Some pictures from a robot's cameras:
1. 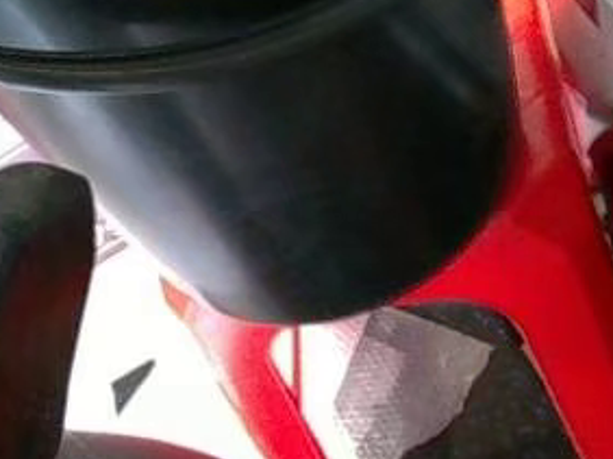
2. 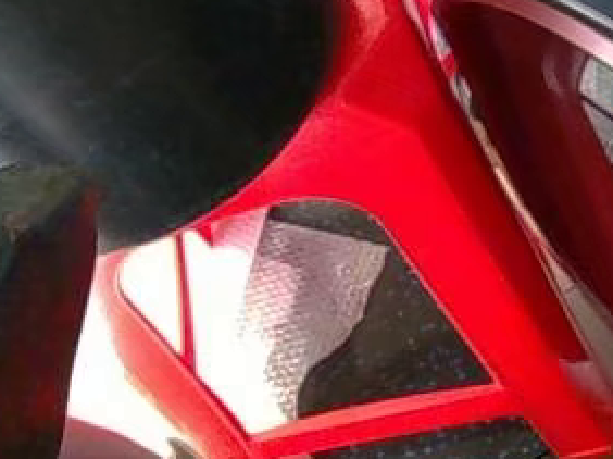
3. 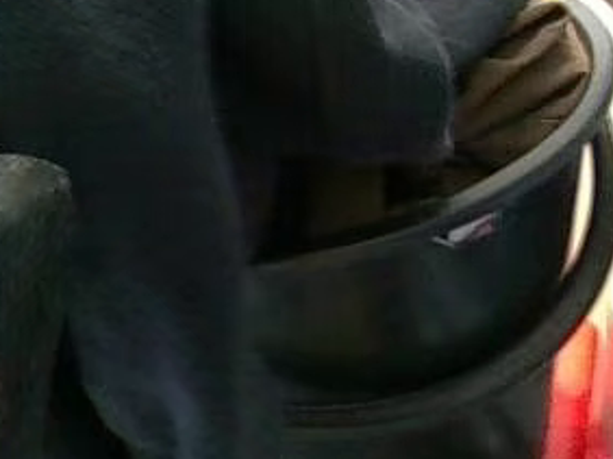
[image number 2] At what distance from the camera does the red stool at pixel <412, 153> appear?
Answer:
About 42.7 cm.
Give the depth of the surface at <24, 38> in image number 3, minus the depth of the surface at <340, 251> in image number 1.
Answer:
-29.4 cm.
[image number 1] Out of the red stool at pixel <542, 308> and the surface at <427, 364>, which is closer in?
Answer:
The red stool at pixel <542, 308>.
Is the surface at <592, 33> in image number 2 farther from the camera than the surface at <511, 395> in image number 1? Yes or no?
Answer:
No.
